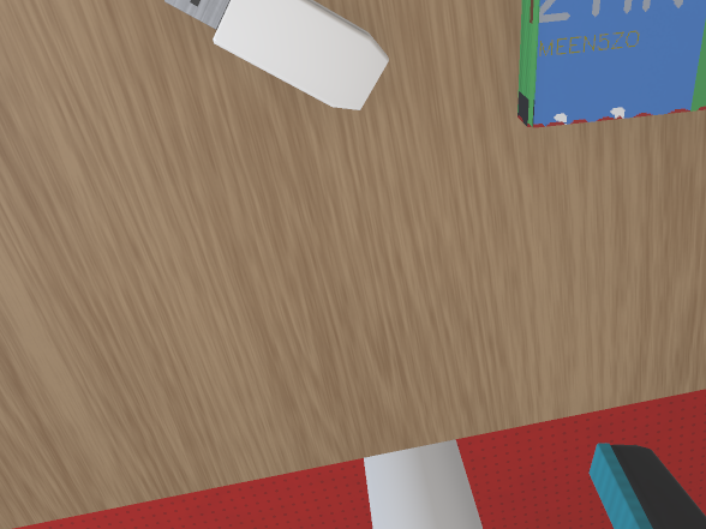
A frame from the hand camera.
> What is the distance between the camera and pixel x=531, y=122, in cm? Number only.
15.7
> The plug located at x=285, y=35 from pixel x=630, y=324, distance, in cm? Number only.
12.6
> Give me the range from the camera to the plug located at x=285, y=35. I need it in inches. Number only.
5.7
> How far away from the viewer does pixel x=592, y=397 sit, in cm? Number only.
20.9
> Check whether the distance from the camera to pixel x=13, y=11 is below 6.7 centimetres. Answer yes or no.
No
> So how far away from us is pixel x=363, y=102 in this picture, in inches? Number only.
6.0
